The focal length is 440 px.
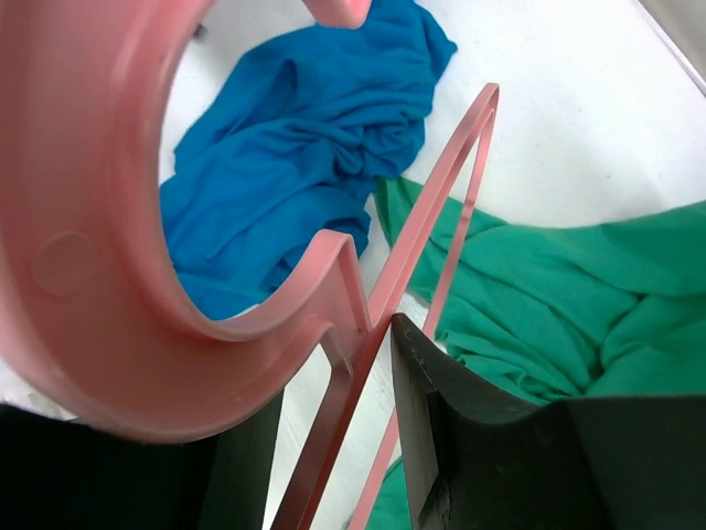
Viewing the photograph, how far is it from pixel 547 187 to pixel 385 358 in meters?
0.233

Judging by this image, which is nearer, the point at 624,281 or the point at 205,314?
the point at 205,314

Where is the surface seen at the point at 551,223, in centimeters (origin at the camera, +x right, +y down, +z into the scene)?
(18.9, -4.3, 41.9)

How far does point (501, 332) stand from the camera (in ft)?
1.219

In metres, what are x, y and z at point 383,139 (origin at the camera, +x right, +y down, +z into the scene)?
(0.024, -0.108, 0.367)

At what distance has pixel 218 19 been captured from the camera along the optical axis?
429 mm

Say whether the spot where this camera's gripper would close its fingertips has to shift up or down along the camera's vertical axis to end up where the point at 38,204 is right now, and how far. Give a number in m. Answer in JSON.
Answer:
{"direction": "up", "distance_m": 0.026}

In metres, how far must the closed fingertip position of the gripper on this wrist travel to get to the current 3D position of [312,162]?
0.202

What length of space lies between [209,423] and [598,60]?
0.555 metres

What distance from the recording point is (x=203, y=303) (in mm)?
331

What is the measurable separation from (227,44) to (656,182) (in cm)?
45.5

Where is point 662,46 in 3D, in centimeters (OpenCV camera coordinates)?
(34.4, -24.8, 48.3)

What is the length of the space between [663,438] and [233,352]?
0.207 feet

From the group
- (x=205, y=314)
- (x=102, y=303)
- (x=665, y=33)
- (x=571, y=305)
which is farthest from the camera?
(x=665, y=33)

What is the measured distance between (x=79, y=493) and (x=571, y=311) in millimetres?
409

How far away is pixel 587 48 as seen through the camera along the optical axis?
471mm

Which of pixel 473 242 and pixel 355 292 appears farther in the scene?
pixel 473 242

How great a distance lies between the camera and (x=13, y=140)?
0.042 metres

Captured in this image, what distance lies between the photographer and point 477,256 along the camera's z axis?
0.388 meters

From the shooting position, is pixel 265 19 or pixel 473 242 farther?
pixel 265 19

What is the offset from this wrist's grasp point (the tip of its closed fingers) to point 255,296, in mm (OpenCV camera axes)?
(-70, 2, 181)

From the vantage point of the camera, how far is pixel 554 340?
0.373 metres

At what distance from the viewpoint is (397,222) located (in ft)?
1.278

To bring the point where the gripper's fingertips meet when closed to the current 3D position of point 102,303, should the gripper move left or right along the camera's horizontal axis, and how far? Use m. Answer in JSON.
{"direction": "left", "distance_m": 0.025}

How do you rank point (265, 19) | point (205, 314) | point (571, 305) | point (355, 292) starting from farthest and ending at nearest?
point (265, 19)
point (571, 305)
point (205, 314)
point (355, 292)

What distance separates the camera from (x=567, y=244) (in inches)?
15.78

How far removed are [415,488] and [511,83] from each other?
462 millimetres
